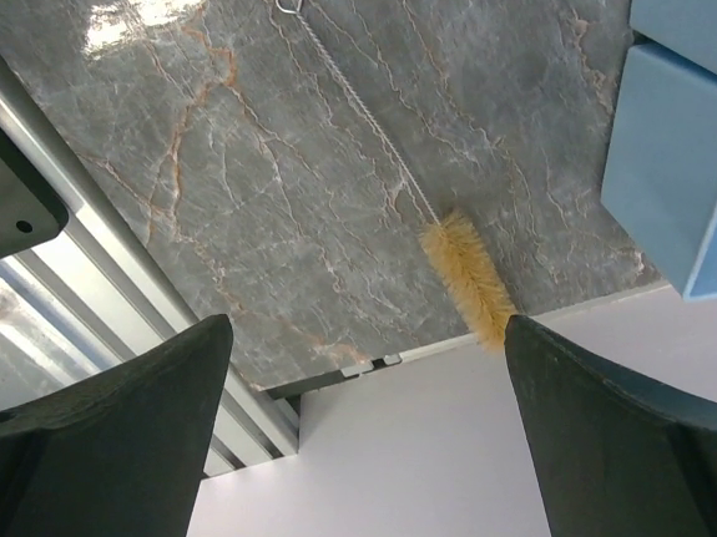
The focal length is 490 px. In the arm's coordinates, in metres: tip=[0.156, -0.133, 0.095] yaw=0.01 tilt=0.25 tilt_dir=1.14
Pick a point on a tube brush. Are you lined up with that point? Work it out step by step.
Tube brush: pixel (468, 274)
Going straight down, the gripper lands at: (345, 192)
Offset right in the picture ≈ 0.056 m
Offset up in the picture ≈ -0.038 m
Picture right, in the arm's axes = (cos(yaw), sin(yaw)) = (cos(0.01), sin(0.01)) = (1.000, 0.010)
Picture up, in the arm's axes = (-sin(yaw), cos(yaw)) = (-0.010, 1.000)
Move = offset right * picture right + offset up * picture up = 0.056 * (1.000, 0.010) + (-0.038) * (-0.010, 1.000) = (0.056, -0.037) m
Goal = tip + move = (0.156, -0.133) + (0.056, -0.037) = (0.212, -0.170) m
Distance to move = sqrt(0.056^2 + (-0.037)^2) = 0.067 m
Lined up (within 0.02 m)? 0.067 >= 0.02, so no
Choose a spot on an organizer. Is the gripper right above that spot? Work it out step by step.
Organizer: pixel (698, 176)
Going straight down, the gripper lands at: (345, 192)
Offset right in the picture ≈ 0.110 m
Offset up in the picture ≈ 0.035 m
Picture right, in the arm's axes = (cos(yaw), sin(yaw)) = (cos(0.01), sin(0.01)) = (1.000, 0.010)
Picture up, in the arm's axes = (-sin(yaw), cos(yaw)) = (-0.010, 1.000)
Move = offset right * picture right + offset up * picture up = 0.110 * (1.000, 0.010) + 0.035 * (-0.010, 1.000) = (0.110, 0.036) m
Goal = tip + move = (0.156, -0.133) + (0.110, 0.036) = (0.266, -0.097) m
Distance to move = sqrt(0.110^2 + 0.036^2) = 0.116 m
Lined up (within 0.02 m)? 0.116 >= 0.02, so no
